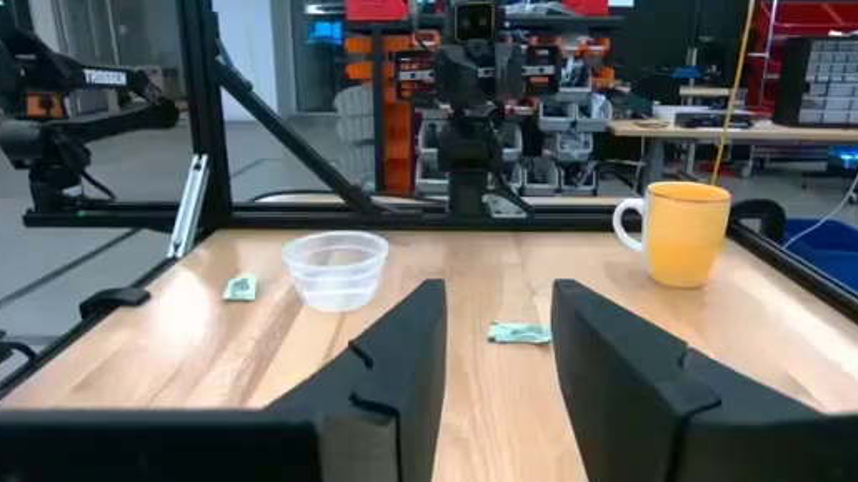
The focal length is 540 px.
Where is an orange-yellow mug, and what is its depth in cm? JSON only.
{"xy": [683, 207], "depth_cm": 54.0}
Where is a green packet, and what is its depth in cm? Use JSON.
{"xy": [505, 331], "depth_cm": 48.5}
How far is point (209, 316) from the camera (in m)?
0.51
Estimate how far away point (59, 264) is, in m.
2.72
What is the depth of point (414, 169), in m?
2.65
